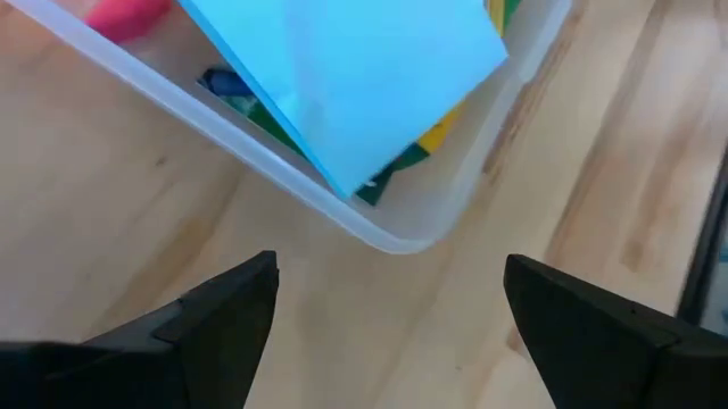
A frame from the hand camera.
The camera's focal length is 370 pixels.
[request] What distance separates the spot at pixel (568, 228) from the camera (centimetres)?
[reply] Around 17.8 centimetres
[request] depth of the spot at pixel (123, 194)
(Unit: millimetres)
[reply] Around 112 millimetres
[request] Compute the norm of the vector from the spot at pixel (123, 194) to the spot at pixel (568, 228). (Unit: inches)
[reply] Around 7.3 inches
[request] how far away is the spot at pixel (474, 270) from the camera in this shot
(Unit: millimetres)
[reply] Around 156 millimetres
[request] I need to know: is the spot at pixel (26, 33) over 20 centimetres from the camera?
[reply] No
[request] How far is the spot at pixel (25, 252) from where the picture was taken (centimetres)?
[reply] Around 10.2 centimetres
